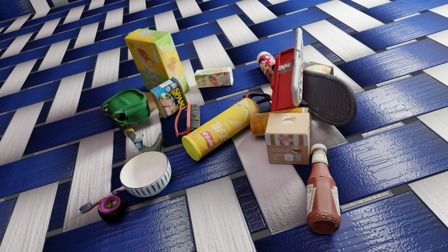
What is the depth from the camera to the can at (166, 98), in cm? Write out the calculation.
Edges: (161, 83), (176, 111)
Real size parallel to the image plane ~ 9.7 cm
Size in the image = sqrt((176 - 161)**2 + (111 - 83)**2) = 32 px
Focal length ~ 320 px
Depth = focal length * real size / size in the image = 320 * 9.7 / 32 = 97.0 cm
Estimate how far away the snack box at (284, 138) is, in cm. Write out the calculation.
Edges: (287, 112), (287, 164)
Real size parallel to the image plane ~ 11.9 cm
Size in the image = 164 - 112 = 52 px
Depth = focal length * real size / size in the image = 320 * 11.9 / 52 = 73.2 cm
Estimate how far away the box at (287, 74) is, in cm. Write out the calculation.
Edges: (296, 28), (296, 107)
Real size parallel to the image plane ~ 20.6 cm
Size in the image = 107 - 28 = 79 px
Depth = focal length * real size / size in the image = 320 * 20.6 / 79 = 83.4 cm
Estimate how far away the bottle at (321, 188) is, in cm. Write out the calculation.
Edges: (320, 143), (324, 234)
Real size parallel to the image plane ~ 18.3 cm
Size in the image = sqrt((324 - 320)**2 + (234 - 143)**2) = 91 px
Depth = focal length * real size / size in the image = 320 * 18.3 / 91 = 64.4 cm
